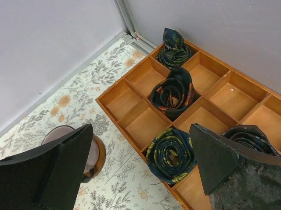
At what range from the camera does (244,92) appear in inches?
14.22

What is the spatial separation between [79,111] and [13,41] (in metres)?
0.226

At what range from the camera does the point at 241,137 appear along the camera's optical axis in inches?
10.94

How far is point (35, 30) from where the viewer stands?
0.420 meters

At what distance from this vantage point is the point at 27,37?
418 mm

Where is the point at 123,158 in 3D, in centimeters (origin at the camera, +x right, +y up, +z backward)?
(-4.2, -11.4, -38.0)

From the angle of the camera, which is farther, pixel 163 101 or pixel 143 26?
pixel 143 26

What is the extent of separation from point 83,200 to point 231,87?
1.329 feet

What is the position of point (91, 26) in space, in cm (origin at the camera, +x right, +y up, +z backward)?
(-15.0, 24.1, -50.5)

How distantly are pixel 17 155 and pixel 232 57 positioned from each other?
0.362 m

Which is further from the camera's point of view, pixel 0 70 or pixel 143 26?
pixel 143 26

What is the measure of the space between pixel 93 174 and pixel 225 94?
1.101ft

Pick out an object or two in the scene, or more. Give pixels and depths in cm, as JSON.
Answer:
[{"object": "wooden compartment box", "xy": [145, 124], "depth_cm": 39.7}, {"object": "purple-grey cup", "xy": [59, 132], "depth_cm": 35.0}]

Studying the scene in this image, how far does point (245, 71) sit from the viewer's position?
329 mm

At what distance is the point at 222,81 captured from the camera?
0.361 meters

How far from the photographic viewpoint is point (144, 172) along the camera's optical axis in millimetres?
355

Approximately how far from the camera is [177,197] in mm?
284

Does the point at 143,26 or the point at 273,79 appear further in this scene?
the point at 143,26
